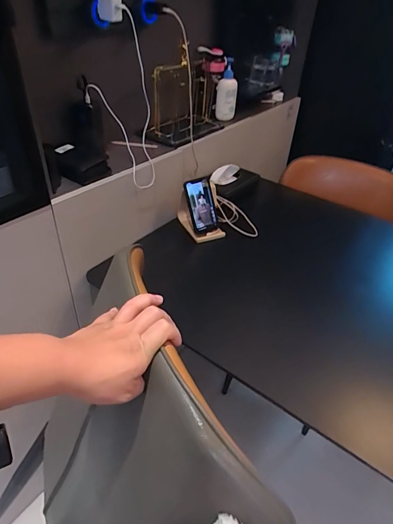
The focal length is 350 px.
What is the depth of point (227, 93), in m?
1.089
